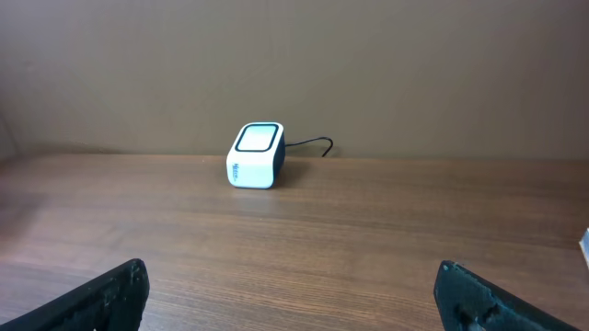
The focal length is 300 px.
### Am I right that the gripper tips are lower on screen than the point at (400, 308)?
No

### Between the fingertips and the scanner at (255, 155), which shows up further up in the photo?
The scanner at (255, 155)

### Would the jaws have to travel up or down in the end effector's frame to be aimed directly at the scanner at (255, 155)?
Down

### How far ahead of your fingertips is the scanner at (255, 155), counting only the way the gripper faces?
41.4 centimeters

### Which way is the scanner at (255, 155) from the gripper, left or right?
Left

